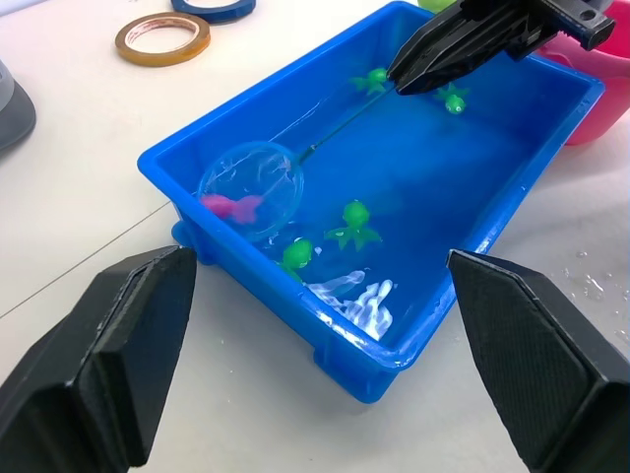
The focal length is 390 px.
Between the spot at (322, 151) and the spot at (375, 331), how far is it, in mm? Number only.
163

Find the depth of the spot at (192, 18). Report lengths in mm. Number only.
492

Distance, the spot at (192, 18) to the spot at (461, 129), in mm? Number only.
372

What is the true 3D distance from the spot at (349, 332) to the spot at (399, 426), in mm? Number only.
82

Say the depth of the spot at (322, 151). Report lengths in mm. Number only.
326

